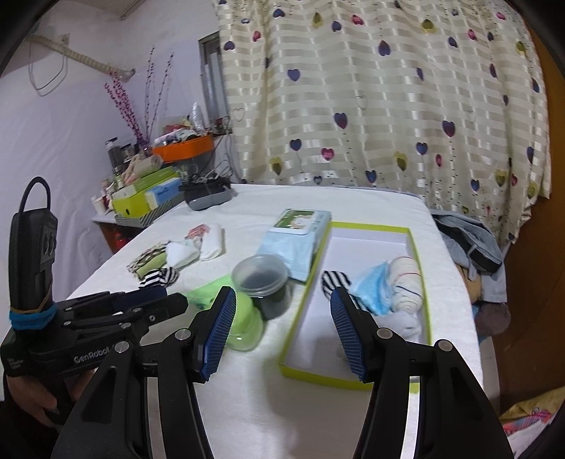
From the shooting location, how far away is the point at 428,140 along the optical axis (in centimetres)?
57.1

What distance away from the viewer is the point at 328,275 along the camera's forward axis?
27.8cm

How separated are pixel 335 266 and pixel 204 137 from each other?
852 mm

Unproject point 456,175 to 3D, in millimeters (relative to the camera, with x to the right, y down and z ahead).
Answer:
(690, -240, 624)

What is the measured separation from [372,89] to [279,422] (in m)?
0.847

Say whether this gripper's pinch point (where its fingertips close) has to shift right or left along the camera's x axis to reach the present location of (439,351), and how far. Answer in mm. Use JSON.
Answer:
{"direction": "right", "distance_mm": 59}

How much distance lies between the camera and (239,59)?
587 millimetres

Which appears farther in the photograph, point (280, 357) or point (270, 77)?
point (270, 77)

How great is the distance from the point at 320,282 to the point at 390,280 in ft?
0.342

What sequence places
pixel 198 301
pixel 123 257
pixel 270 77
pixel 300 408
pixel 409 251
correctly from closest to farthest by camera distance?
pixel 300 408, pixel 198 301, pixel 409 251, pixel 123 257, pixel 270 77

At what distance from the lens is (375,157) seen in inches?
26.70

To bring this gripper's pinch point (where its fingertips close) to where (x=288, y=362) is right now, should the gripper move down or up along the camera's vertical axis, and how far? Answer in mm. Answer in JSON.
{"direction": "down", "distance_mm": 99}

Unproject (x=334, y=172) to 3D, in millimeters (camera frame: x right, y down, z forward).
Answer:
(204, -246, 793)

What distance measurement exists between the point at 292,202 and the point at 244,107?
416 millimetres

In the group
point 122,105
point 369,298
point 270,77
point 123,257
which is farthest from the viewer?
point 122,105

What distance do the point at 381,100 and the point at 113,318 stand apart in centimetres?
84.2

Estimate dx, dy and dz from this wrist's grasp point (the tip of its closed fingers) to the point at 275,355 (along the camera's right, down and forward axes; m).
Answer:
(-0.007, 0.098, 0.092)

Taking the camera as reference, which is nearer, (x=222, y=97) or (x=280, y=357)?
(x=280, y=357)

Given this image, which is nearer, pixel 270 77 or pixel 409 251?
pixel 409 251

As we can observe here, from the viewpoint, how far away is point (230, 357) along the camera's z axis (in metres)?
0.223

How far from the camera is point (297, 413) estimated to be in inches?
6.24

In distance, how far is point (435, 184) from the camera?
66.4cm

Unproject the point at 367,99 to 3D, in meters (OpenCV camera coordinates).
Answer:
(0.286, -0.457, 0.575)

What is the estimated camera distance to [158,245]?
405mm

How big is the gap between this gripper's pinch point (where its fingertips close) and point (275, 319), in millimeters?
155

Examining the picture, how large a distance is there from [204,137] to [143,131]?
1.360ft

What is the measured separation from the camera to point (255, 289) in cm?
23.8
